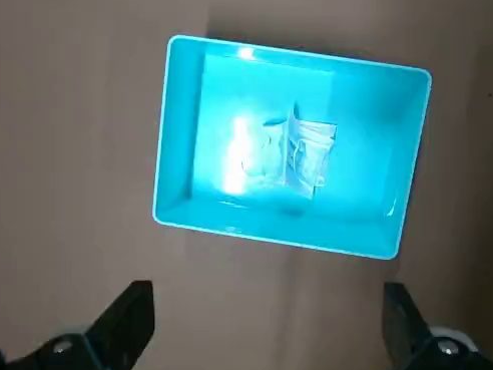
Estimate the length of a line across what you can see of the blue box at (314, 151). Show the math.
Physical size: about 32.2 cm
Edge pixels: (159, 128), (415, 166)
Size in pixels = sqrt((415 - 159)^2 + (166 - 128)^2) = 259 px
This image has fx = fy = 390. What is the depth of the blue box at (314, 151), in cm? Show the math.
Depth = focal length * physical size / size in pixels = 390 * 32.2 / 259 = 48.5 cm
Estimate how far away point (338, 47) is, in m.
0.559
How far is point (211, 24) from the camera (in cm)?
56.2
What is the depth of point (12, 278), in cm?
63.9
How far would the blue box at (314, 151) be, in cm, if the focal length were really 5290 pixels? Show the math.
Depth = focal length * physical size / size in pixels = 5290 * 32.2 / 259 = 657.7 cm
